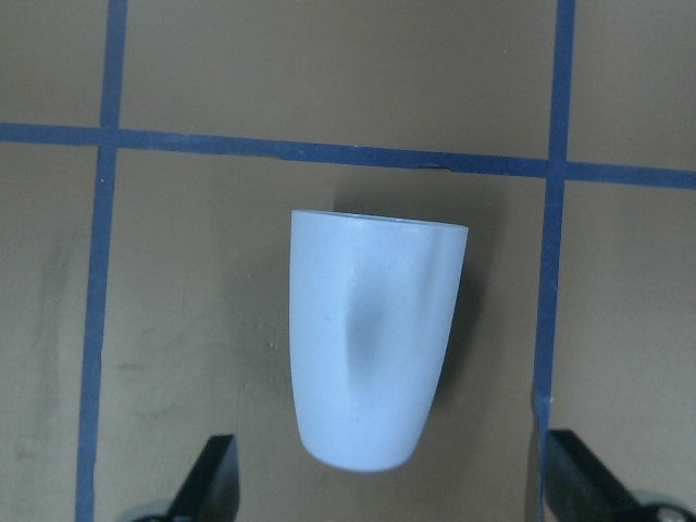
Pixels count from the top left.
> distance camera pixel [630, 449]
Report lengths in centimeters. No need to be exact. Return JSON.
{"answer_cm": 27}
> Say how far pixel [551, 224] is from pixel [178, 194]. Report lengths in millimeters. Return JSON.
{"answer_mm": 197}
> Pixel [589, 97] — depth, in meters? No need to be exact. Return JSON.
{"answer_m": 0.26}
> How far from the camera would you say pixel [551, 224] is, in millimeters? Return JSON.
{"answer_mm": 267}
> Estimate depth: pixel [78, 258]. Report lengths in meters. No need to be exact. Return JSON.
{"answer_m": 0.26}
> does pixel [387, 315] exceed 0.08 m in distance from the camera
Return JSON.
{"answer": true}
